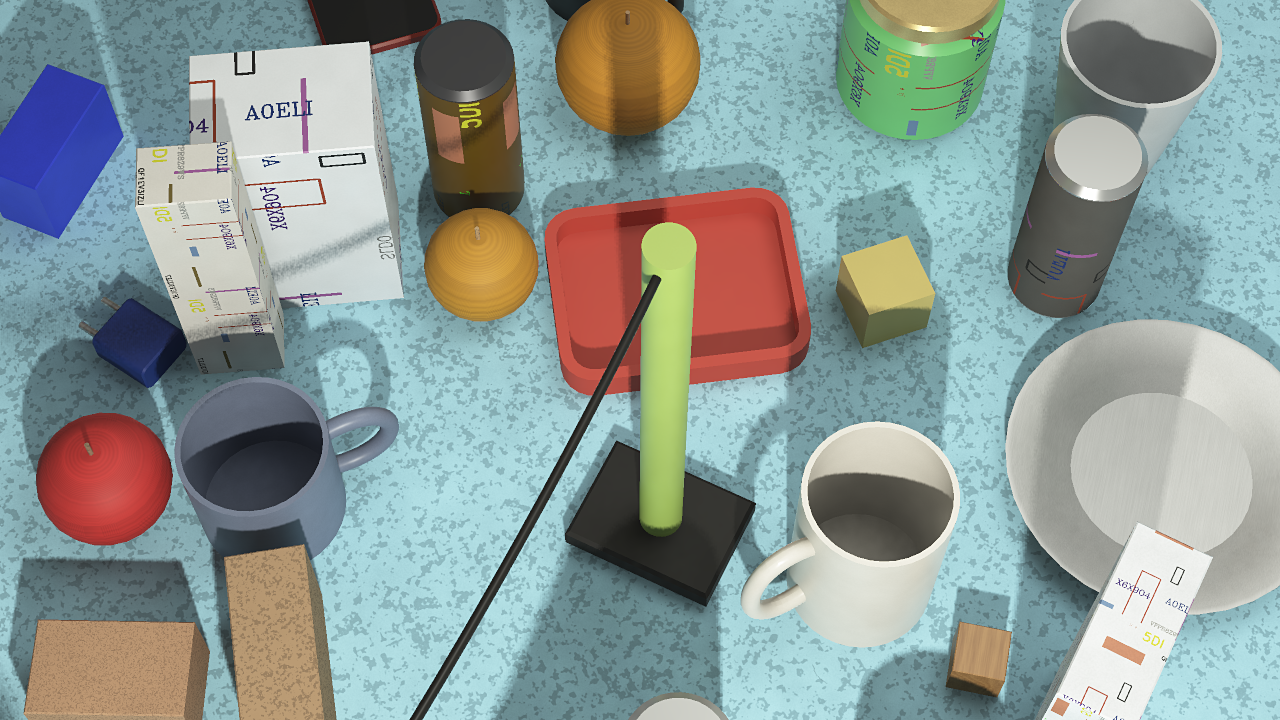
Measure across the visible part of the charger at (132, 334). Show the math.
Physical size ≈ 3.6 cm
Opposite edges: (113, 364), (149, 310)
Apparent size = sqrt((149 - 113)^2 + (364 - 310)^2) = 65 px
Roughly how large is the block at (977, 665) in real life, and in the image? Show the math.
Physical size ≈ 3.5 cm
Opposite edges: (972, 692), (985, 626)
Apparent size = sqrt((985 - 972)^2 + (692 - 626)^2) = 67 px
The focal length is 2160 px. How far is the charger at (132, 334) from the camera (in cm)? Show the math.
Distance = focal length * physical size / apparent size = 2160 * 3.6 / 65 = 119.6 cm
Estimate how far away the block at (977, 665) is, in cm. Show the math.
Distance = focal length * physical size / apparent size = 2160 * 3.5 / 67 = 112.8 cm
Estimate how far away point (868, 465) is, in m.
1.10
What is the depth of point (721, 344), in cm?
120.4
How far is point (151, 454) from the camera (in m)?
1.12
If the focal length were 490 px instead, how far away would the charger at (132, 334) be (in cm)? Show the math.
Distance = focal length * physical size / apparent size = 490 * 3.6 / 65 = 27.1 cm
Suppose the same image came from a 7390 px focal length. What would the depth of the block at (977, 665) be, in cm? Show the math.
Distance = focal length * physical size / apparent size = 7390 * 3.5 / 67 = 386.0 cm
